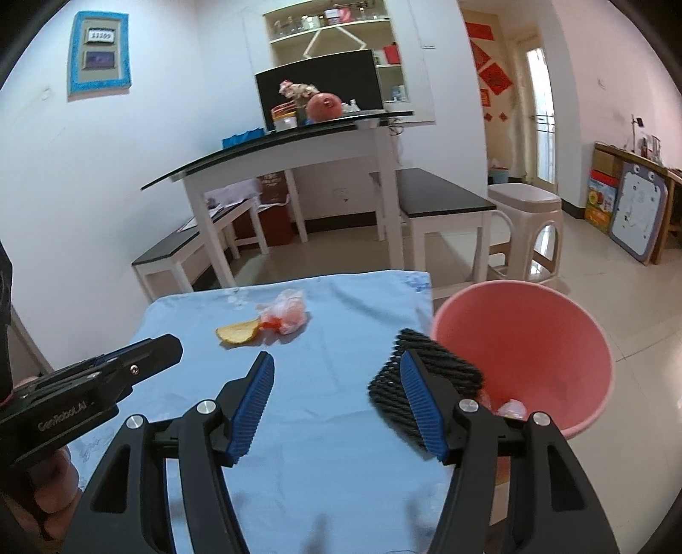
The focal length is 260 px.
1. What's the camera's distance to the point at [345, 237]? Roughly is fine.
185 cm
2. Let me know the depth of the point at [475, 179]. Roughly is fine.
163 cm
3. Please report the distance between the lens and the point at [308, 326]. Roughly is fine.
35 cm
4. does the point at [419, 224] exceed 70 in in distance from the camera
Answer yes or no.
no
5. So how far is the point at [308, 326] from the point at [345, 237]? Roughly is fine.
156 cm
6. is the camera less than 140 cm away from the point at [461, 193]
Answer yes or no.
yes
